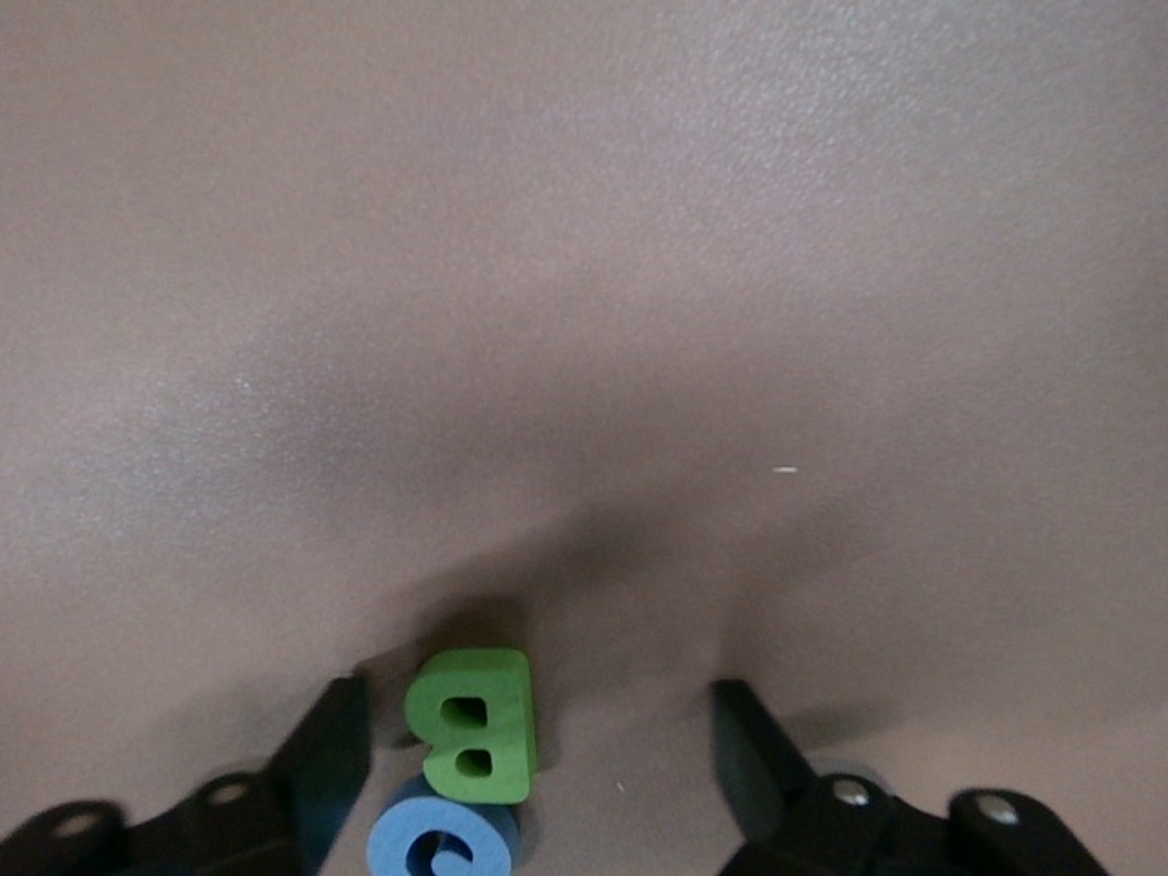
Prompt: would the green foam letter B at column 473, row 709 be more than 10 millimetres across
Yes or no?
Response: yes

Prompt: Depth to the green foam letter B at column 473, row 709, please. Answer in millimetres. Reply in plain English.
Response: The scene depth at the green foam letter B at column 473, row 709 is 146 millimetres.

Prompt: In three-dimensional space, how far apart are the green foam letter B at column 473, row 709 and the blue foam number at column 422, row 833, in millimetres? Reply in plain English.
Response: The distance separating the green foam letter B at column 473, row 709 and the blue foam number at column 422, row 833 is roughly 30 millimetres.

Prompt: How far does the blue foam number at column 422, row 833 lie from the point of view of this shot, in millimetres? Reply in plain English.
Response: Looking through the camera, the blue foam number at column 422, row 833 is about 148 millimetres away.

